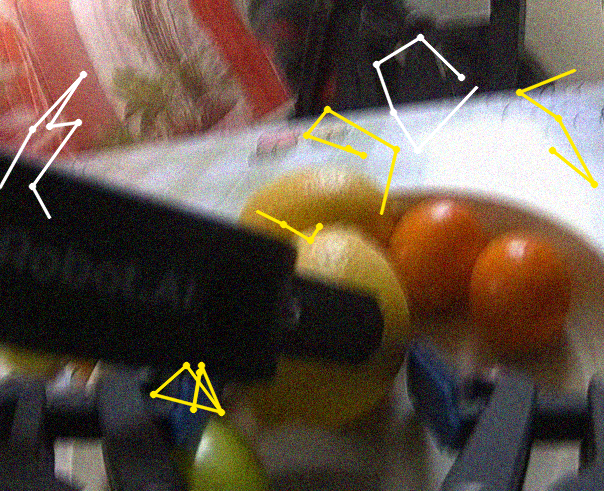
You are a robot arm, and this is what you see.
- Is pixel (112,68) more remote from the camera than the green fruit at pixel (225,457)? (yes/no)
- yes
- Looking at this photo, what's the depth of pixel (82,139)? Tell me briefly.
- It's 98.2 centimeters away.
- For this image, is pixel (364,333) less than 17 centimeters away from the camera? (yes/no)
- yes
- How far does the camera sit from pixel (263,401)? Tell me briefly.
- Depth: 13.3 centimeters.
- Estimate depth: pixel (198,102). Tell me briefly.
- Looks like 111.0 centimeters.
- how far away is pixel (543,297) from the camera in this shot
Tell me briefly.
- Estimated at 14.8 centimeters.
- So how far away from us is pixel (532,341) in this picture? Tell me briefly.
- It's roughly 15.2 centimeters from the lens.
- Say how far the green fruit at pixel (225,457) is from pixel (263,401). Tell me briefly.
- Approximately 1.9 centimeters.
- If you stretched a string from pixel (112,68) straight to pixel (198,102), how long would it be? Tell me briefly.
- The distance is about 20.7 centimeters.
